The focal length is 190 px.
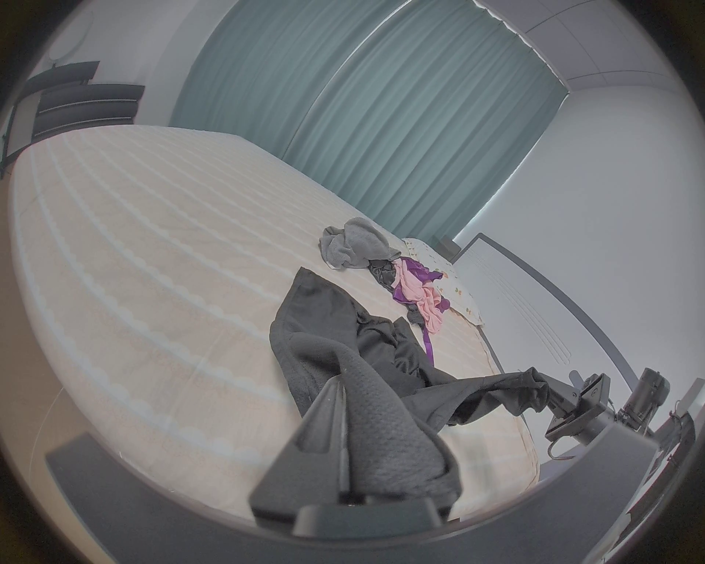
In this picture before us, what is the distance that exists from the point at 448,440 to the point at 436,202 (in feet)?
5.642

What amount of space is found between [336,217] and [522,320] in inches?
39.41

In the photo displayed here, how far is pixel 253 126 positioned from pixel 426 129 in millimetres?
1506

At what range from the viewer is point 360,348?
31.2cm

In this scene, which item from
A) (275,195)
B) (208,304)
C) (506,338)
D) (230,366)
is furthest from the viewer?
(506,338)

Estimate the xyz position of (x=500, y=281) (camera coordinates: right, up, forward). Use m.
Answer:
(0.854, 0.001, 0.924)

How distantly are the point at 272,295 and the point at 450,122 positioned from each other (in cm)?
183.4

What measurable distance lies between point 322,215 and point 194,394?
72.8cm

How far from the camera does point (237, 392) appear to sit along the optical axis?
174 mm

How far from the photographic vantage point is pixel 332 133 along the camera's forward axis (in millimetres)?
1321

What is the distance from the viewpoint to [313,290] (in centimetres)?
34.9

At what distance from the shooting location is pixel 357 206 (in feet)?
5.338

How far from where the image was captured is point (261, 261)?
13.73 inches

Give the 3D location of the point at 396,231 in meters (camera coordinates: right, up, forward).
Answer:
(0.416, 0.477, 1.724)

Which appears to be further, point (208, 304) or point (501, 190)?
point (501, 190)

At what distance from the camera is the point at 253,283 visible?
0.987 ft

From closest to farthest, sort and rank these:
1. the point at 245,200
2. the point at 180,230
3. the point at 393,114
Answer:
the point at 180,230, the point at 245,200, the point at 393,114

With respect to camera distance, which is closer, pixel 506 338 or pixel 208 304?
pixel 208 304

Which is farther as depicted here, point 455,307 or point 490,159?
point 490,159

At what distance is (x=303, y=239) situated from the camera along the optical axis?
0.512m

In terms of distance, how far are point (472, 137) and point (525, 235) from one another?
973mm

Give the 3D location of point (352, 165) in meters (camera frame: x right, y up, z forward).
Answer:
(0.004, 0.979, 1.451)

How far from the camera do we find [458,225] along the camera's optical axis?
1.613 metres
